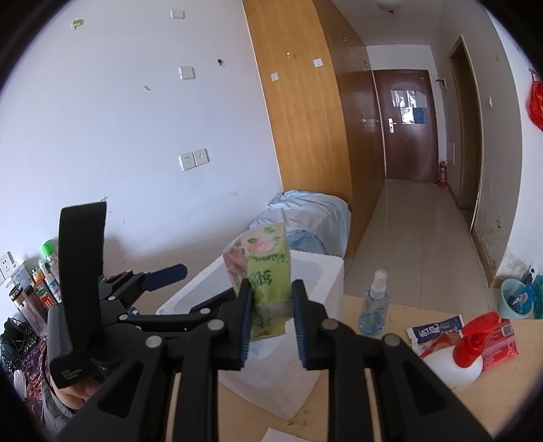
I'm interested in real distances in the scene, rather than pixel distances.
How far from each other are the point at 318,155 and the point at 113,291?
58.54 inches

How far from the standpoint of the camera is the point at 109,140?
0.63 metres

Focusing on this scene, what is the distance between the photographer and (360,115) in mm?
1571

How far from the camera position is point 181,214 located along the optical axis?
101.5cm

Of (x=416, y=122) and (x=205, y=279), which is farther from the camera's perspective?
(x=416, y=122)

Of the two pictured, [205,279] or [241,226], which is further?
[241,226]

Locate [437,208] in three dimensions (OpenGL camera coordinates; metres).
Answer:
(2.113, 0.288, -2.031)

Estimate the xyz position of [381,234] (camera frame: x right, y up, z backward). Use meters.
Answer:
(1.080, -0.026, -1.854)

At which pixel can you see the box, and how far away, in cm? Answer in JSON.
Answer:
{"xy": [272, 377], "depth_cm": 12.9}

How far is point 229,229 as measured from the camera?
1.31 meters

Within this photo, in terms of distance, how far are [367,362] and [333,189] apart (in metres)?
1.52

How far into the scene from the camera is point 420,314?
0.29m

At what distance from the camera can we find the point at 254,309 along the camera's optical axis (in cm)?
10.6

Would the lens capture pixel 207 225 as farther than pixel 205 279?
Yes

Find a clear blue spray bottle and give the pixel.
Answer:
(373, 306)

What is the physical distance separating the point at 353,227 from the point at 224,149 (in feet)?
3.66

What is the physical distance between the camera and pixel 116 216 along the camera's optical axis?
2.389 ft

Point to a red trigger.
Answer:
[457,357]

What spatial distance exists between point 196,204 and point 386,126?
3415 millimetres

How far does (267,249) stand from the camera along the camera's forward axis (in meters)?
0.13
